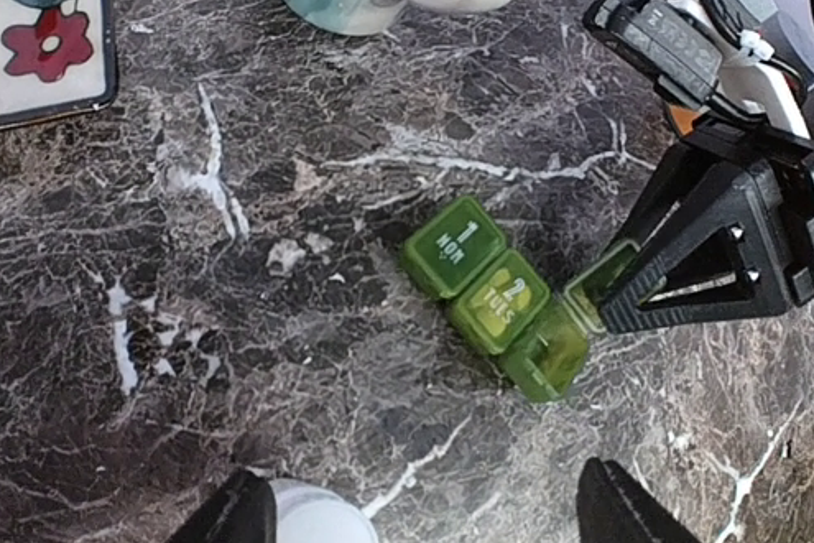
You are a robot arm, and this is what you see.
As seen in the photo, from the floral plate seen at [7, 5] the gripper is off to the right.
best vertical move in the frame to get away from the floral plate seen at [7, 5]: down
